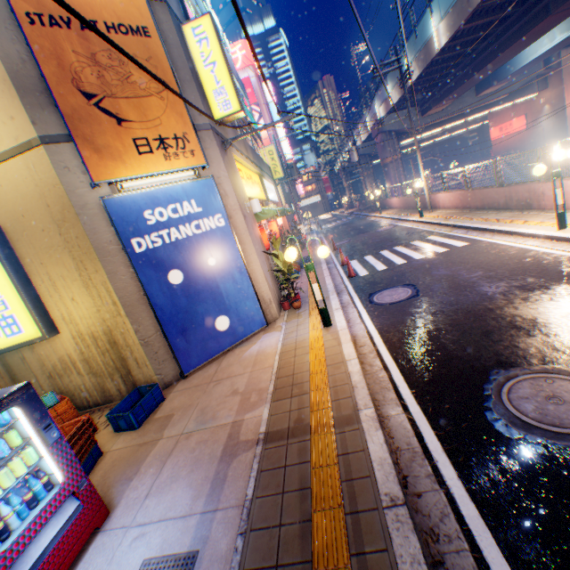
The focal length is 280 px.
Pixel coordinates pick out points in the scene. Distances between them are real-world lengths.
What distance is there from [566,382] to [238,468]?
4.39 metres

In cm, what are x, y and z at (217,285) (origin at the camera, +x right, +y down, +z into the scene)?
(-176, 1, 745)

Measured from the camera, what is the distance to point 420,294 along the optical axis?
25.2 ft

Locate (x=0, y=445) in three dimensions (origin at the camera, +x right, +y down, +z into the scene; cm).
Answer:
(-298, 168, 298)

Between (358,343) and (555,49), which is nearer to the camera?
(358,343)

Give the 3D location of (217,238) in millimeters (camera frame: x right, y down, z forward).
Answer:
(-1765, -1227, 7480)

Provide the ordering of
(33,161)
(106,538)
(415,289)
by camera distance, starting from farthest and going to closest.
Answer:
(415,289)
(33,161)
(106,538)

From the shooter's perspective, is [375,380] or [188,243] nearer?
[375,380]

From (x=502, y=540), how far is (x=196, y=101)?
9530 mm

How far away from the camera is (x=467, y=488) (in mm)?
2865

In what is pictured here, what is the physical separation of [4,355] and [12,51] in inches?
255

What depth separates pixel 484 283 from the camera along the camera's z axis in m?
7.04

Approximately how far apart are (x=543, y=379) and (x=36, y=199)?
9262 millimetres

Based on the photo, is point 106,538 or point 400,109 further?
point 400,109

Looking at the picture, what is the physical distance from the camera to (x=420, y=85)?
946 inches

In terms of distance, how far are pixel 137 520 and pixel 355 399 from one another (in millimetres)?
3226

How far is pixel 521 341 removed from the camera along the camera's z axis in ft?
15.2

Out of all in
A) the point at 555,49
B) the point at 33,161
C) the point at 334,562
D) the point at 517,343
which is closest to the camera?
the point at 334,562

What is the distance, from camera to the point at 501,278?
700cm

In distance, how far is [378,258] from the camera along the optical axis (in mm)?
12773

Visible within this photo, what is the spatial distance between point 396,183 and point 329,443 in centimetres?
3368

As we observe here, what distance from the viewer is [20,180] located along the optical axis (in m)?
5.74

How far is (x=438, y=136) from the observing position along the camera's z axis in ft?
144
